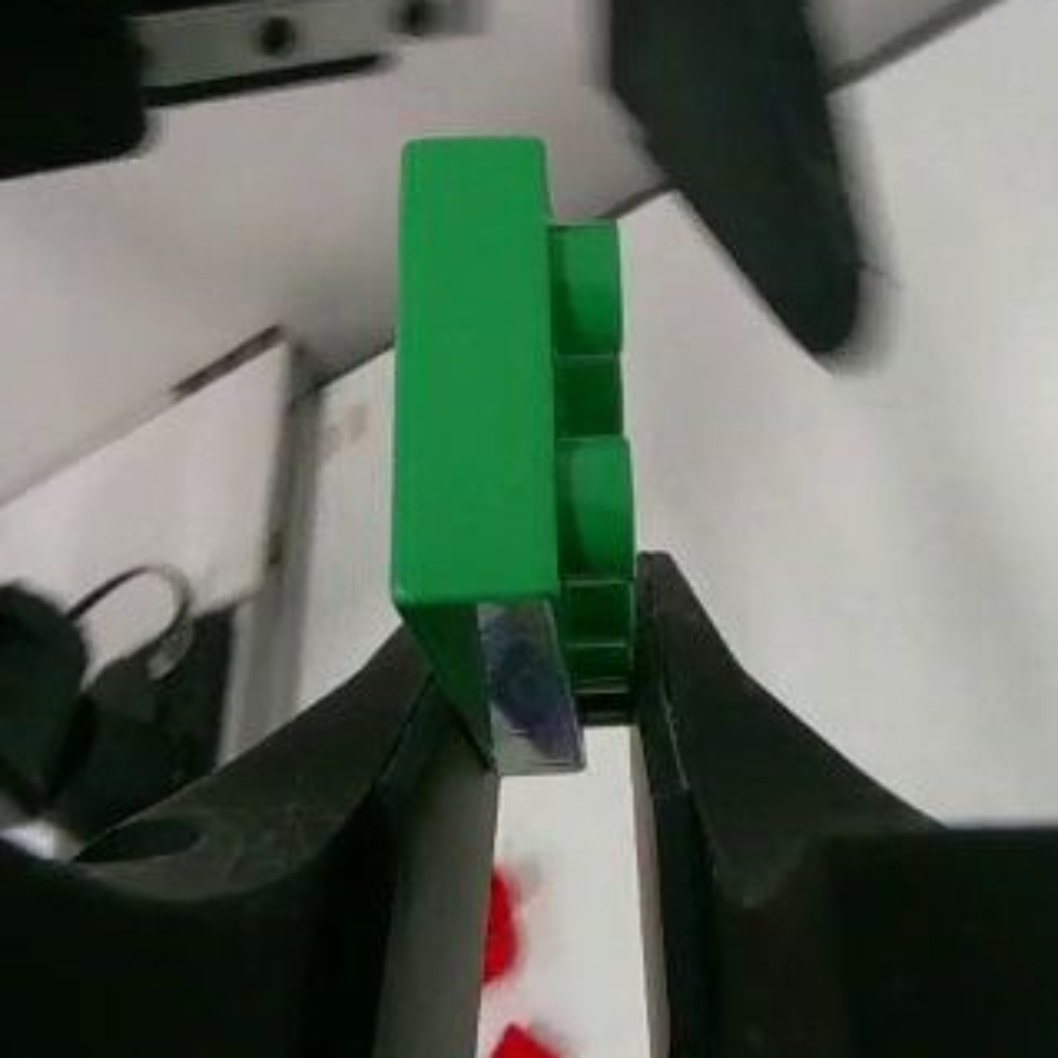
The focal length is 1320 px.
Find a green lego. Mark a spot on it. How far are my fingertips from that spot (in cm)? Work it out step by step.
Where the fingertips would meet: pixel (571, 583), depth ≈ 14.9 cm
Green lego: pixel (512, 505), depth ≈ 7.6 cm
Ahead = object depth - fingertip depth = 7.6 - 14.9 = -7.3 cm
Right of the fingertips ≈ -0.1 cm
Down from the fingertips ≈ -1.4 cm
Distance = √(ahead² + right² + down²) = √((-7.3)² + (-0.1)² + (-1.4)²) = 7.4 cm
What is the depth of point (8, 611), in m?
0.545
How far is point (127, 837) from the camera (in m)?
0.074
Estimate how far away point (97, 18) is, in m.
0.166
